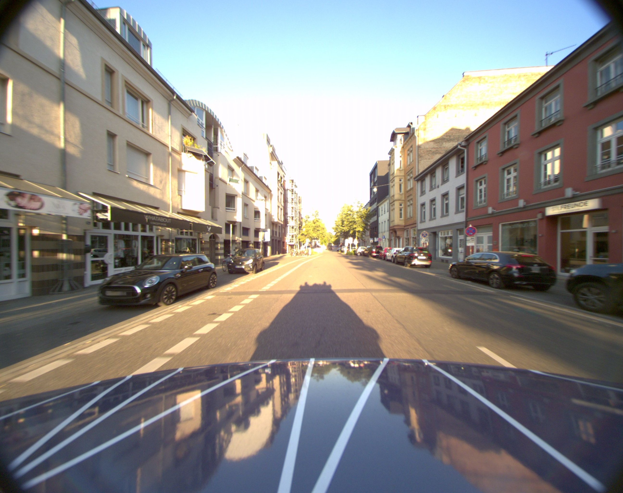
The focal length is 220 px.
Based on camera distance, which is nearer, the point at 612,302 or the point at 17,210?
the point at 612,302

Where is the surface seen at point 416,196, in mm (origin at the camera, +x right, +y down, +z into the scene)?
(12652, -6406, 26665)

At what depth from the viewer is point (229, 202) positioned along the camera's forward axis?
22963 millimetres

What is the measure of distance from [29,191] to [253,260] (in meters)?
8.71

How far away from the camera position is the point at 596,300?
5.35 meters

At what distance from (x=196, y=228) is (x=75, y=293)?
626 cm

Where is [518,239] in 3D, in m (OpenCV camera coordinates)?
(13.04, -0.58, 13.89)

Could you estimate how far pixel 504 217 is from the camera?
13.4m

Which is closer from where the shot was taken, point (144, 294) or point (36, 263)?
point (144, 294)

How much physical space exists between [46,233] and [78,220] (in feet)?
4.51

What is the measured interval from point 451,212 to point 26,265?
2464cm

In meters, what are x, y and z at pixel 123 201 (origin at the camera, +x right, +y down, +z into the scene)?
(-8.53, -2.13, 9.85)

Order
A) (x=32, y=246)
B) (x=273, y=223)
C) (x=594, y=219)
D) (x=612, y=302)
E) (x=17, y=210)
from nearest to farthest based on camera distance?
(x=612, y=302) → (x=17, y=210) → (x=32, y=246) → (x=594, y=219) → (x=273, y=223)

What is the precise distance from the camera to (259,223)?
28.4 meters

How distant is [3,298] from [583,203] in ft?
68.4

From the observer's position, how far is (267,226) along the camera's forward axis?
33603mm

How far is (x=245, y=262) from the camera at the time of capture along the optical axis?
13.1 meters

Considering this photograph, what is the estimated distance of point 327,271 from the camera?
47.5 feet

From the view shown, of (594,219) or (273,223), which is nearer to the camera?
(594,219)

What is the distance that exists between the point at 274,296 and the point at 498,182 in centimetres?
1563

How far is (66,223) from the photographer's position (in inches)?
303

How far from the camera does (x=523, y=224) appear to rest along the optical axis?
1386cm

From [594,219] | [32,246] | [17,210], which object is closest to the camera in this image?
[17,210]
